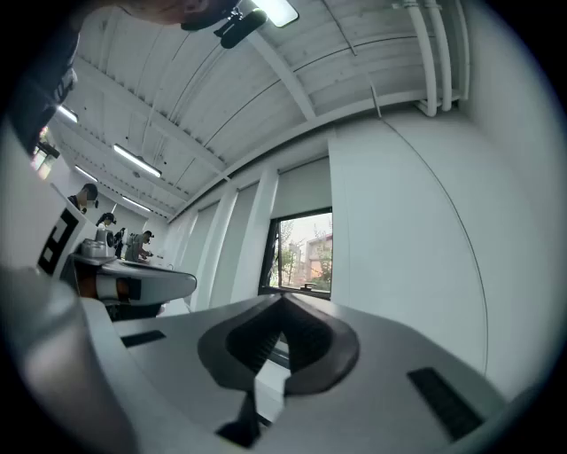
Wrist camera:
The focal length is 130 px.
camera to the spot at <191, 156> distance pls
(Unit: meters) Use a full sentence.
The photo places the spot at <191, 156> at a depth of 2.00 metres.
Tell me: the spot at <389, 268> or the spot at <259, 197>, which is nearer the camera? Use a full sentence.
Between the spot at <389, 268> and the spot at <259, 197>, the one closer to the camera is the spot at <389, 268>.
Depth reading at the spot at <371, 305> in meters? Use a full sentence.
The depth of the spot at <371, 305> is 0.53 metres.
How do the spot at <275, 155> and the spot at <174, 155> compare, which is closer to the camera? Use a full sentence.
Checking the spot at <275, 155> against the spot at <174, 155>, the one with less depth is the spot at <275, 155>.
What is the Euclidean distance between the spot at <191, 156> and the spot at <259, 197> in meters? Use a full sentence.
The straight-line distance between the spot at <191, 156> and the spot at <259, 197> is 1.84 metres.
